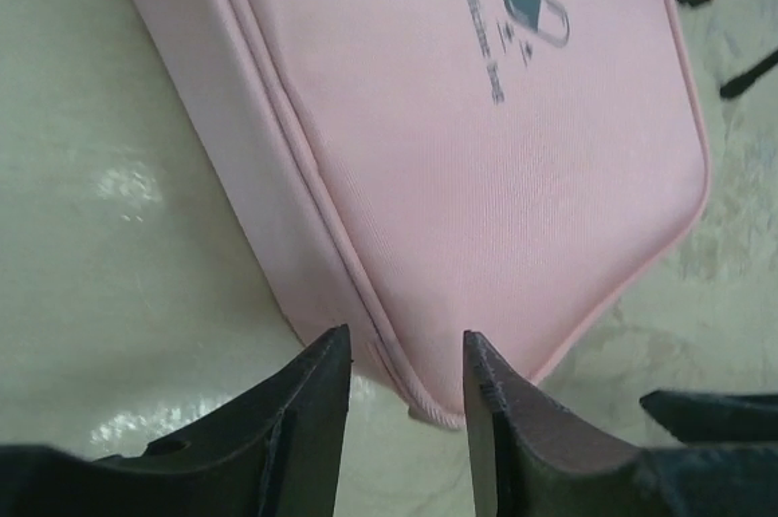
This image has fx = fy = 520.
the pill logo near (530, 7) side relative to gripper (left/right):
right
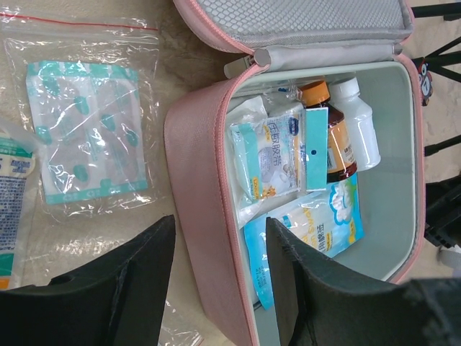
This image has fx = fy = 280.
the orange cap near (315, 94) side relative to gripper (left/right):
right
